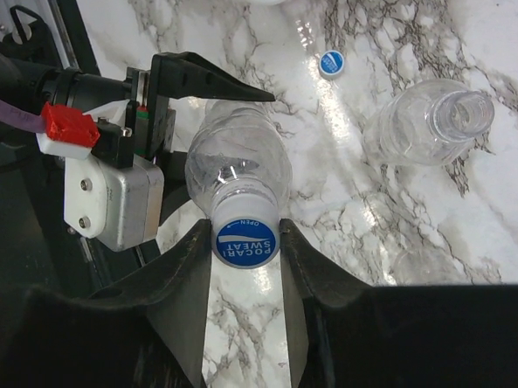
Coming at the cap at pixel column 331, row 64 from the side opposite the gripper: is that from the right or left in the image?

right

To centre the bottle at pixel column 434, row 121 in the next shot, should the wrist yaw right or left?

right

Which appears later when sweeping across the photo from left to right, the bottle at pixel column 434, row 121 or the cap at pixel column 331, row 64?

the bottle

